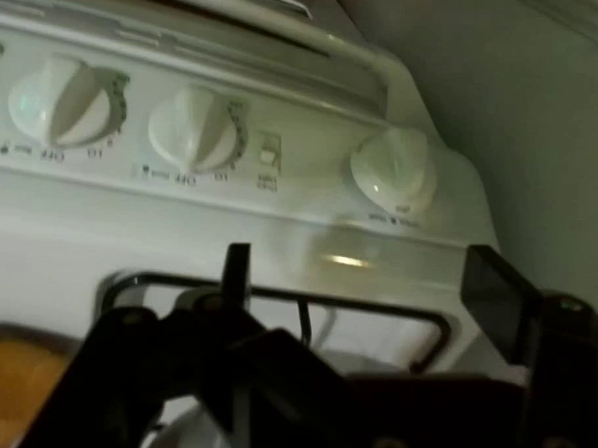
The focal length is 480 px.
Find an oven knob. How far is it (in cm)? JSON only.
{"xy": [60, 102], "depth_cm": 24.1}
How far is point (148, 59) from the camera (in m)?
0.326
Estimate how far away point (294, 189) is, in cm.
29.1
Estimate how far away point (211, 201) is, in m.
0.270
